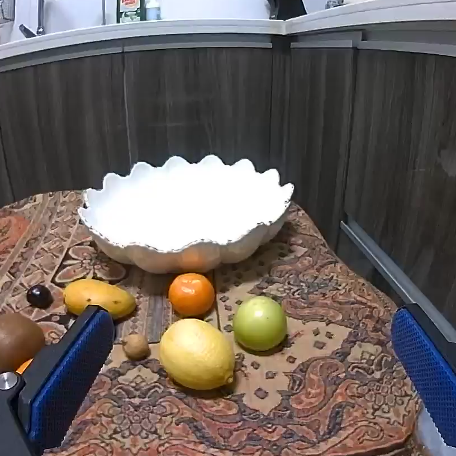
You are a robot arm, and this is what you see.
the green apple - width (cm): 5
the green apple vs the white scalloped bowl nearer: green apple
